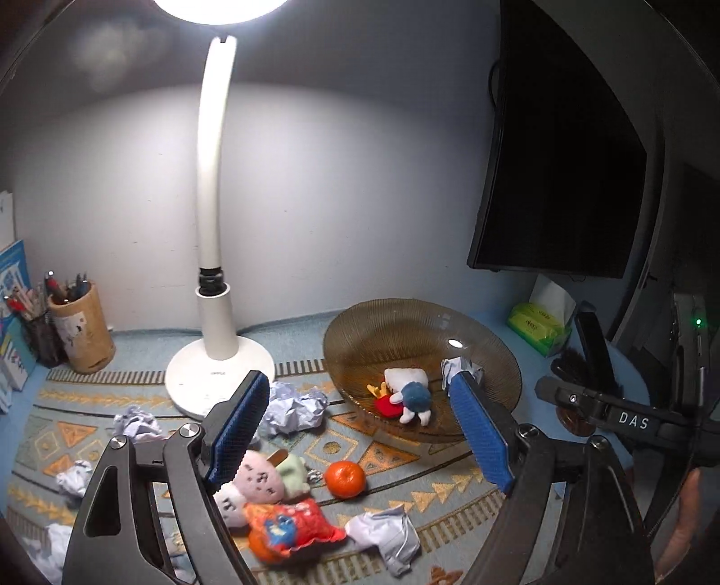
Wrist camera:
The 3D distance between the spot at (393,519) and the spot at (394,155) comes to 18.0 inches.
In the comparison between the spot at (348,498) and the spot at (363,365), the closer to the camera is the spot at (348,498).
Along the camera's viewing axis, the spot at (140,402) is 10.4 inches out.
